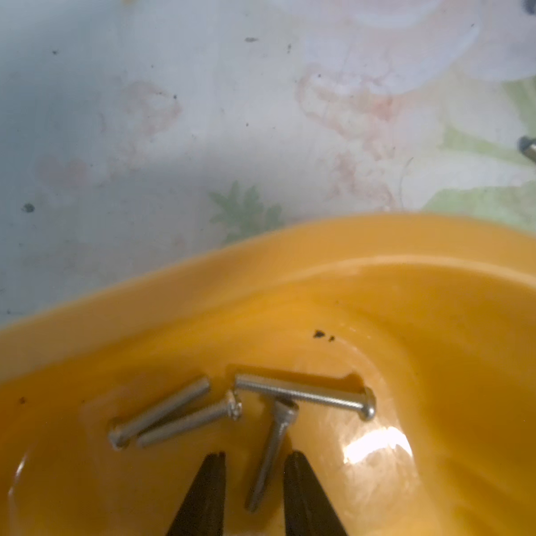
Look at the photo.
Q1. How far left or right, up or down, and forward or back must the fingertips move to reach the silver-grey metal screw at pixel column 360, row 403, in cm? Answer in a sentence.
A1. That's 3 cm right, 2 cm up and 0 cm forward.

